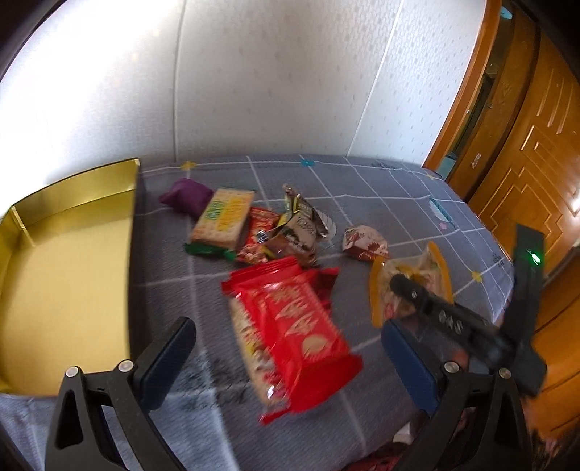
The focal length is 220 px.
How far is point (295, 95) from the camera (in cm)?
33.6
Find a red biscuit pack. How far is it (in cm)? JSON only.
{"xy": [293, 325], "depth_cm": 14.8}
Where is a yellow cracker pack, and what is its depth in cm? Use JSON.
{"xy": [222, 217], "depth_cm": 23.1}
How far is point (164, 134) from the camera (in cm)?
30.1
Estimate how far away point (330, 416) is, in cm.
14.3
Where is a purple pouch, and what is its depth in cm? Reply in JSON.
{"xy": [185, 197], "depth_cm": 23.1}
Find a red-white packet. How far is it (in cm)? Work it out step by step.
Location: (364, 242)
Edges: (365, 225), (365, 261)
Apparent size = 261 - 225 = 36 px
Actual size ≈ 4.3 cm
Depth = focal length * actual size / apparent size = 220 * 4.3 / 36 = 26.3 cm
